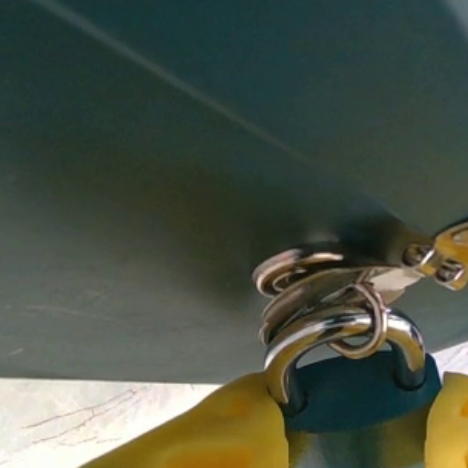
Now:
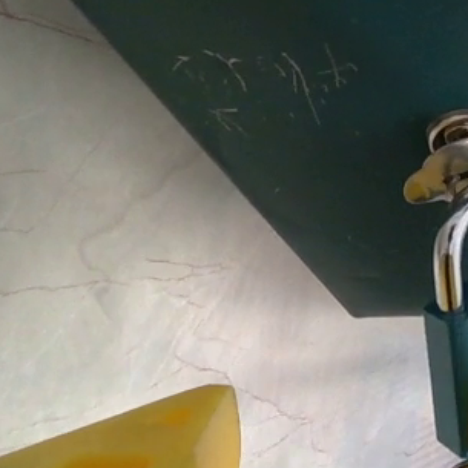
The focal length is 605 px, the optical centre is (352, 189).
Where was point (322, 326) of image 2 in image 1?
hidden
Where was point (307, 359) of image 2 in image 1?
hidden
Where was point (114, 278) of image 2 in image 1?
out of view
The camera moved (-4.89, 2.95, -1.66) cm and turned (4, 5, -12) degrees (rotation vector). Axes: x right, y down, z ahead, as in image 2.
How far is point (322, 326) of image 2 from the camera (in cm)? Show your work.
Match in image 1: hidden, so can't triangulate
Depth ≈ 24.0 cm
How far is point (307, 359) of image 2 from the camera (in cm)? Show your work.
Match in image 1: hidden, so can't triangulate
Depth ≈ 23.3 cm
